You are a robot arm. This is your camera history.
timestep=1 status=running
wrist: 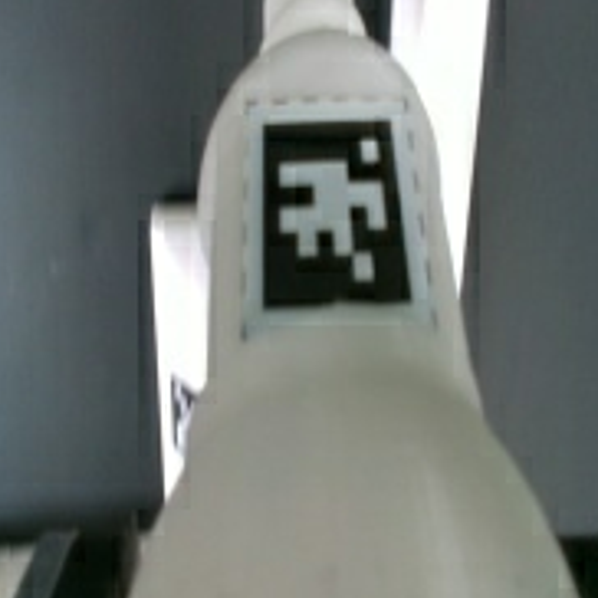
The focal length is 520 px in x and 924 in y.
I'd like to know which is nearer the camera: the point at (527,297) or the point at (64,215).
the point at (64,215)
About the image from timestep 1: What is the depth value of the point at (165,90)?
about 17.9 cm
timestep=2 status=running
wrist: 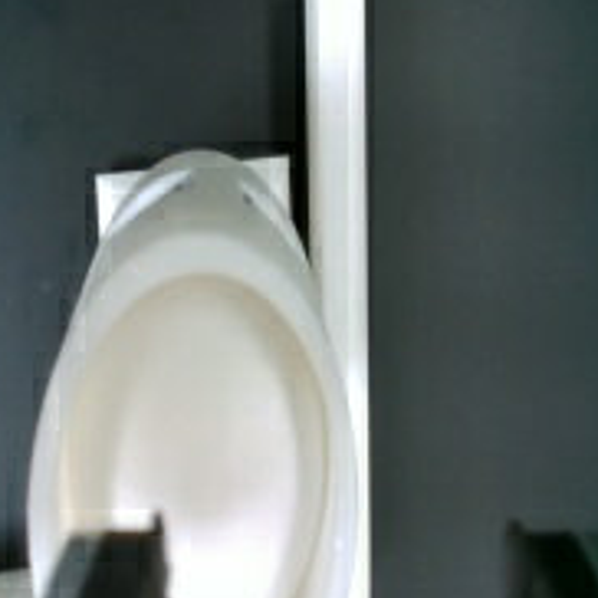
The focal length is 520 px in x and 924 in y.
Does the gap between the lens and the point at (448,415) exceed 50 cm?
no
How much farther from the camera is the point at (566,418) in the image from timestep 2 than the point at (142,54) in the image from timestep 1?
11.4 cm
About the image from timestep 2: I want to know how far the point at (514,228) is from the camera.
about 27.6 cm
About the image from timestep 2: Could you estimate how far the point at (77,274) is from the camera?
about 23.7 cm
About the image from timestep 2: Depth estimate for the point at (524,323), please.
about 28.0 cm
